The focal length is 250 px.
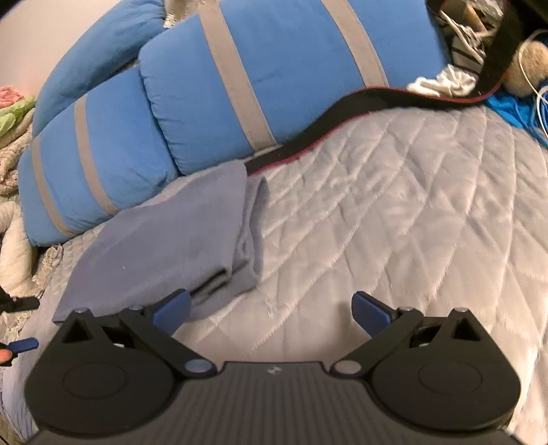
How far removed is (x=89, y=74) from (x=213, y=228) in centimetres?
64.7

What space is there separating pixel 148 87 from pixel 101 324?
0.495m

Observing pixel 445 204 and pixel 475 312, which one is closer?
pixel 475 312

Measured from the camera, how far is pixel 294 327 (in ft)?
0.547

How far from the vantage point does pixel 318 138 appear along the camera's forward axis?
0.348 metres

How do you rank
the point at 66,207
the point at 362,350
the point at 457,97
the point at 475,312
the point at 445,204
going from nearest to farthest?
the point at 362,350
the point at 475,312
the point at 445,204
the point at 457,97
the point at 66,207

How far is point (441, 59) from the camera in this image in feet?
0.959

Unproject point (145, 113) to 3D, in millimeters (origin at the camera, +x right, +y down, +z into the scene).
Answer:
(-267, -246, 445)

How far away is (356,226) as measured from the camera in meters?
0.212

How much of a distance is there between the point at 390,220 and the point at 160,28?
24.76 inches

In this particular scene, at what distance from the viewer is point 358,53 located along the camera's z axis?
320mm

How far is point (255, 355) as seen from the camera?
0.161 m

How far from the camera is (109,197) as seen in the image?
0.495 m

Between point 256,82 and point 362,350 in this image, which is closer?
point 362,350

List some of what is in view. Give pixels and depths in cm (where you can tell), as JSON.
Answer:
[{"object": "grey garment", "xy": [164, 246]}, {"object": "bed", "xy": [394, 212], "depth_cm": 20.2}, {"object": "blue pillows", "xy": [103, 154], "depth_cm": 45.3}]

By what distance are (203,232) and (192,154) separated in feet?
0.933

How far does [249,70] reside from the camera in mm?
360

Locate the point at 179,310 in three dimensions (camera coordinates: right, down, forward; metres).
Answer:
(-0.044, 0.039, 0.112)
